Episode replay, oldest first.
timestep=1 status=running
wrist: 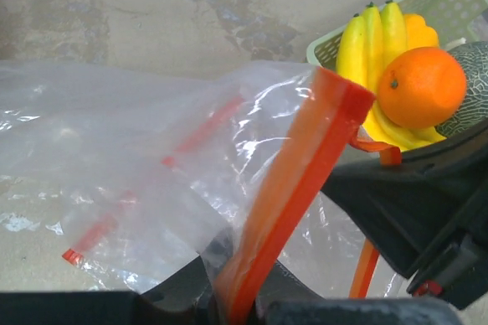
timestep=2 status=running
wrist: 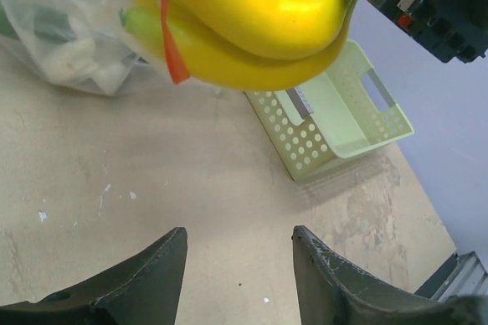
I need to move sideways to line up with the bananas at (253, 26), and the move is 7 mm to the right.
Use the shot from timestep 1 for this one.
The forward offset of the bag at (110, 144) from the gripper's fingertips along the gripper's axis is 151 mm.
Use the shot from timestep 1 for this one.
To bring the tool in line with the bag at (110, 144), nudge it left.
